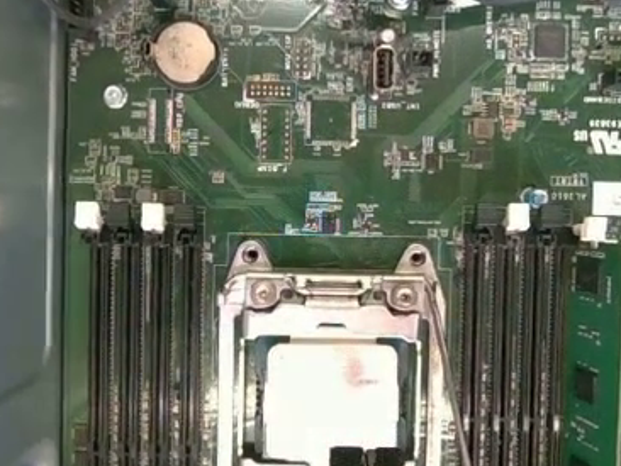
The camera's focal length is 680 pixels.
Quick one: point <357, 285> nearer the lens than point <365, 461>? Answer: No
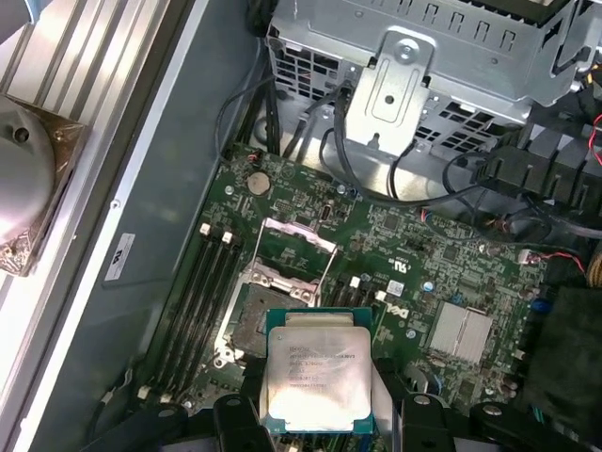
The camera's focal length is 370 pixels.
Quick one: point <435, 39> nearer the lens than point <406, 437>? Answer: No
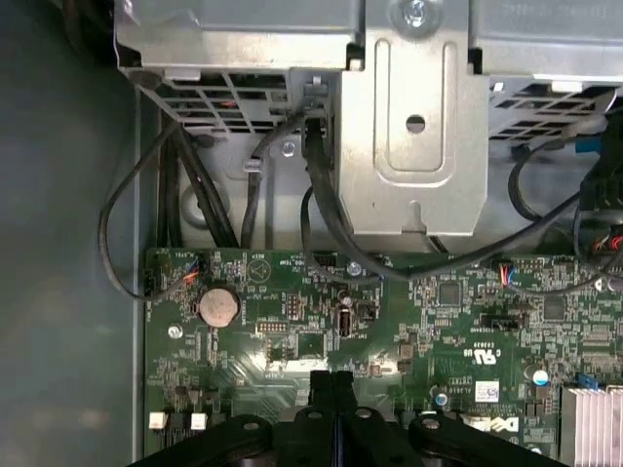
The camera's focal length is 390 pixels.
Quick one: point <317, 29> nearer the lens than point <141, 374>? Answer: Yes
